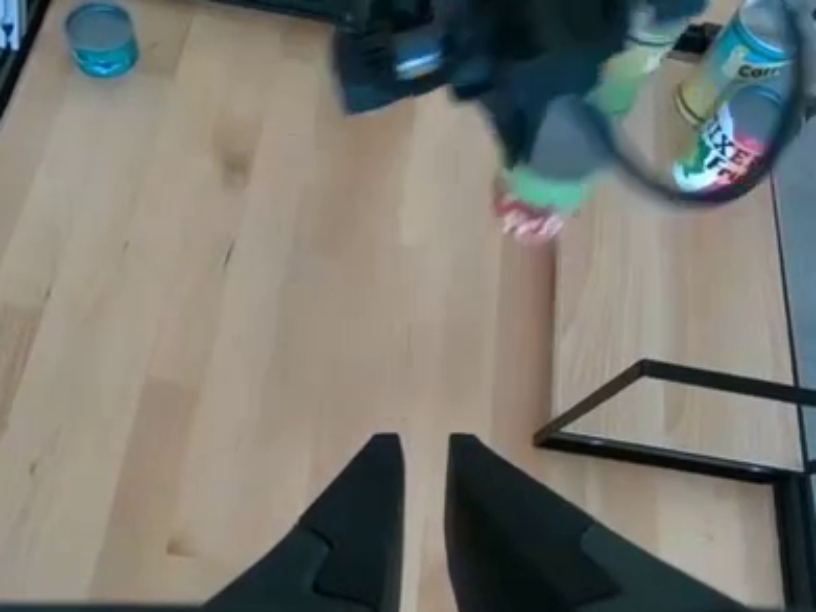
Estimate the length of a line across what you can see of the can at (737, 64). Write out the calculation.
Physical size ≈ 5.2 cm
Edges: (712, 45), (760, 83)
Size in the image = √((760 - 712)² + (83 - 45)²) = 61 px
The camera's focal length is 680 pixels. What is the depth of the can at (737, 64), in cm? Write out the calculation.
Depth = focal length · physical size / size in the image = 680 · 5.2 / 61 = 58.0 cm
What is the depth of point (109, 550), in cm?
49.2
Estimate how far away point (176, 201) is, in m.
0.606
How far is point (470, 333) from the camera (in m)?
0.588
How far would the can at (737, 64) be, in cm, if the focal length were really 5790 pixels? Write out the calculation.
Depth = focal length · physical size / size in the image = 5790 · 5.2 / 61 = 493.6 cm
